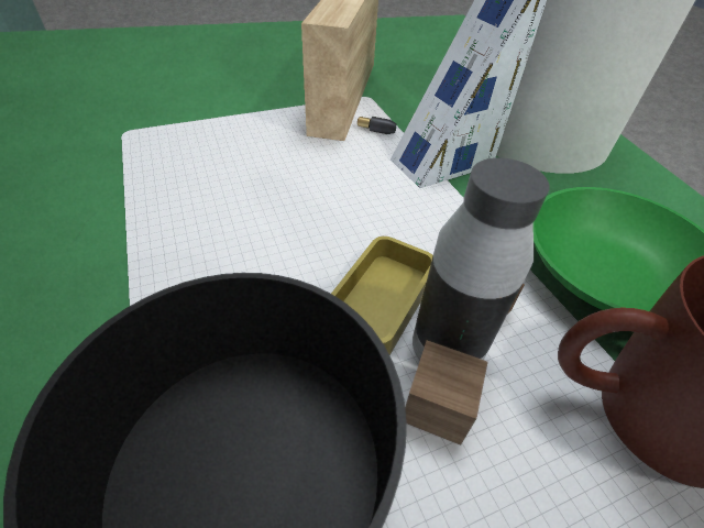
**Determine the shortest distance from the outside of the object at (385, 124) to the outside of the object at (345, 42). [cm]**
0.7

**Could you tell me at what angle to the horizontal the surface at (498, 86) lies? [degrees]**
90

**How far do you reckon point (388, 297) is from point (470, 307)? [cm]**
8.5

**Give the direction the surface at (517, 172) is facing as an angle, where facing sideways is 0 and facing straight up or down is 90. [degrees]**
90

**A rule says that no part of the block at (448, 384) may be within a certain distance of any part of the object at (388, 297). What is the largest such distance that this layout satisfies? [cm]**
1.8

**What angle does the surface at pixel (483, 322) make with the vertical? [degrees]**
0

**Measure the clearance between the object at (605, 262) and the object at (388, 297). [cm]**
6.5

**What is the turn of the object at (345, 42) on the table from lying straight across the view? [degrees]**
80

